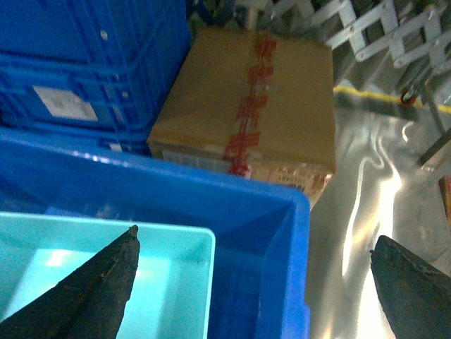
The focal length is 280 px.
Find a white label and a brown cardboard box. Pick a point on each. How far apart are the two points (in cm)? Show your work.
White label: pixel (215, 165), depth ~ 58.3 cm
Brown cardboard box: pixel (198, 123), depth ~ 59.1 cm
Offset across the image ~ 9.4 cm
Depth offset = 59.1 - 58.3 = 0.8 cm
Total distance = sqrt(offset across the image**2 + depth offset**2) = sqrt(9.4**2 + 0.8**2) = 9.4 cm
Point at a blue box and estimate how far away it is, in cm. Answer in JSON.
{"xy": [257, 220], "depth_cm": 34.6}
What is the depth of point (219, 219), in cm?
36.6
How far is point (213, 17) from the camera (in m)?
0.847
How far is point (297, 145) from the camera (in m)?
0.583
